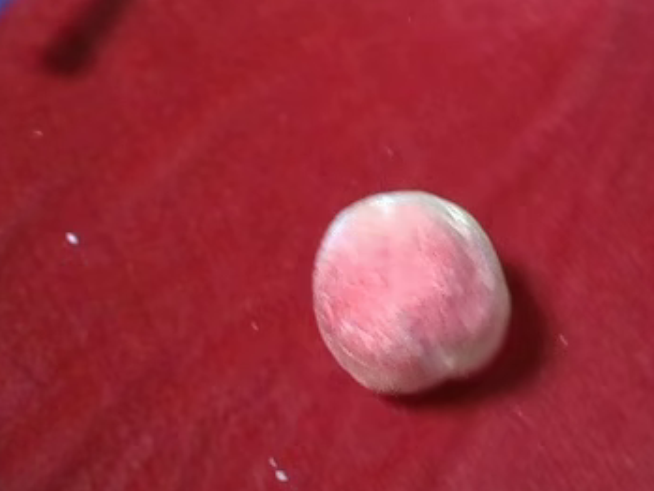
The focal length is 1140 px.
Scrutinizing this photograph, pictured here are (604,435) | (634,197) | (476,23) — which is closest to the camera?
(604,435)

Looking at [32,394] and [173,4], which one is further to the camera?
[173,4]

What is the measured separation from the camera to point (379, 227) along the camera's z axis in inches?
15.02

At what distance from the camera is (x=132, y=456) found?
16.70 inches

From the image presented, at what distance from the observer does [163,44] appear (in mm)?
503

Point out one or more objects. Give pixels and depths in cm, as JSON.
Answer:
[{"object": "peach", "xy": [409, 291], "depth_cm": 37.1}]

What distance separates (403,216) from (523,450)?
3.87 inches

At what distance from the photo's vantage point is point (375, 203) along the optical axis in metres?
0.391

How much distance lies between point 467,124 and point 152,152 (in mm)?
131

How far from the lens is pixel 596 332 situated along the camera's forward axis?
42.6 centimetres

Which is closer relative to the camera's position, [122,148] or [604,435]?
[604,435]

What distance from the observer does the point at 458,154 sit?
1.525ft

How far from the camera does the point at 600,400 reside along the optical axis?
41.5 centimetres

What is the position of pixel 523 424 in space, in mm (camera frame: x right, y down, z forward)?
(71, 65, 414)

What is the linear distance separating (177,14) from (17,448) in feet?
0.649

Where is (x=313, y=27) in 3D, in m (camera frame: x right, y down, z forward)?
(-0.006, -0.096, 0.500)

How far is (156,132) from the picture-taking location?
1.587ft

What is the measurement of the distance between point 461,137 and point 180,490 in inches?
6.94
